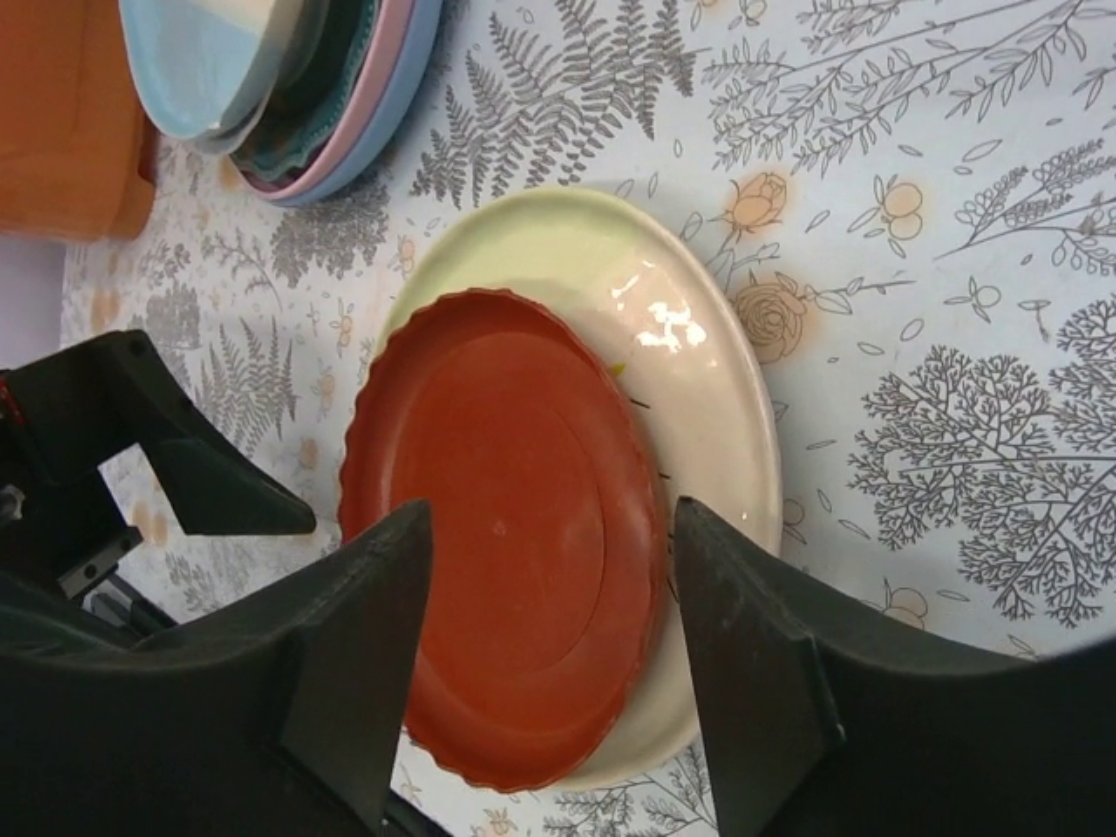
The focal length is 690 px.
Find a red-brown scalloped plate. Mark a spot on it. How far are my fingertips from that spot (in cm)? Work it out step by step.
Where the fingertips would meet: at (552, 514), depth ≈ 14.9 cm
Red-brown scalloped plate: at (490, 417), depth ≈ 26.1 cm
Forward = object depth − fingertip depth = 26.1 − 14.9 = 11.2 cm
Right of the fingertips ≈ -2.4 cm
Down from the fingertips ≈ -2.2 cm
Straight-line distance = √(forward² + right² + down²) = √(11.2² + (-2.4)² + (-2.2)²) = 11.7 cm
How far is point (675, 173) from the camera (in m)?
0.24
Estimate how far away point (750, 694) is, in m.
0.09
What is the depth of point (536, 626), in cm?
24.1
